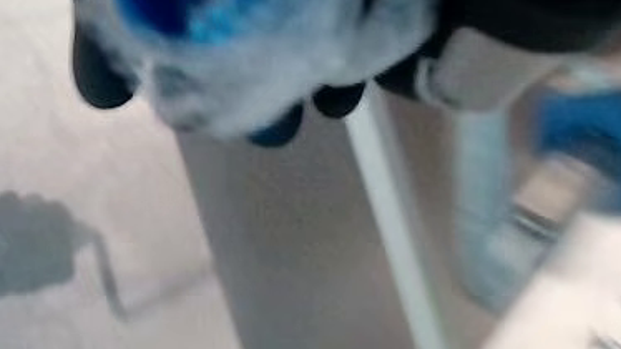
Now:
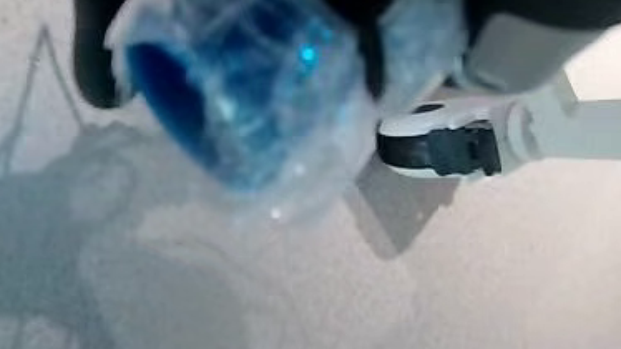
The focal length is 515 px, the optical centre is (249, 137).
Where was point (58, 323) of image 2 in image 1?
out of view
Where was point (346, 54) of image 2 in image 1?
moved
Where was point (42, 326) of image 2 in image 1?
out of view
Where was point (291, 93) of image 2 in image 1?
moved
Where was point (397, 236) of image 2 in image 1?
out of view
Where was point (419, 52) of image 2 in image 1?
moved
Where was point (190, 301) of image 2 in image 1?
out of view
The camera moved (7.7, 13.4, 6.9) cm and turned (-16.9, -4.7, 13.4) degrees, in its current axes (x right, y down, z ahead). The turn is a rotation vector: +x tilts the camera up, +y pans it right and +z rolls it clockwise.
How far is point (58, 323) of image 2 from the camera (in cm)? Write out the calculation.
Same point in image 1: out of view, so can't triangulate
Depth ≈ 43.6 cm
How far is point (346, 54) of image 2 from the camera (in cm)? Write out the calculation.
Same point in image 1: it moved, so can't triangulate
Depth ≈ 7.8 cm
